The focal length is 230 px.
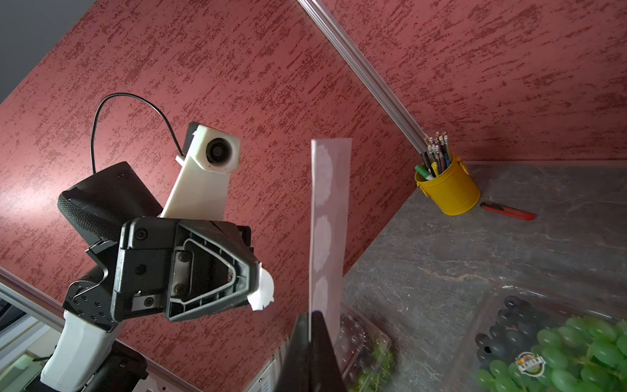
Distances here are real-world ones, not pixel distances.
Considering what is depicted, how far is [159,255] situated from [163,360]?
0.736m

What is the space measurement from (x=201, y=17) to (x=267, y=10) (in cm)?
17.4

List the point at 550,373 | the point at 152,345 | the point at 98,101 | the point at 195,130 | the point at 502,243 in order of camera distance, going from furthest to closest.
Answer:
the point at 152,345, the point at 98,101, the point at 502,243, the point at 550,373, the point at 195,130

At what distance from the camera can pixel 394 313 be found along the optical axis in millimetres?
520

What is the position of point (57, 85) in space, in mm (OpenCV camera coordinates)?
(-618, -249, 536)

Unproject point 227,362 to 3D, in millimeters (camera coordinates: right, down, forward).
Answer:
(-271, 488, 718)

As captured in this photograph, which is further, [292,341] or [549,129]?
[549,129]

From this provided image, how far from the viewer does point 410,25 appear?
493 mm

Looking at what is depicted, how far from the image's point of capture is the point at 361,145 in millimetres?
737

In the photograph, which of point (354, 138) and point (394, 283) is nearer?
point (394, 283)

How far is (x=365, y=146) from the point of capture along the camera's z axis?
29.16 inches

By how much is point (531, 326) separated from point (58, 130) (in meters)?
0.972

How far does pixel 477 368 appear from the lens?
32.4 cm

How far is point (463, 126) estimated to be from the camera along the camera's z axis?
608 mm

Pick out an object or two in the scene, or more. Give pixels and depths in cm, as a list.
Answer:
- pencil cup [448,188]: 53.7 cm
- red utility knife [508,210]: 47.6 cm
- sheet [327,226]: 8.3 cm
- small white peeled sticker [264,290]: 13.0 cm

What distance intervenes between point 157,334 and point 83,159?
48.6 cm

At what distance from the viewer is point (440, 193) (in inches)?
21.63

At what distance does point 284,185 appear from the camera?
69.4 cm
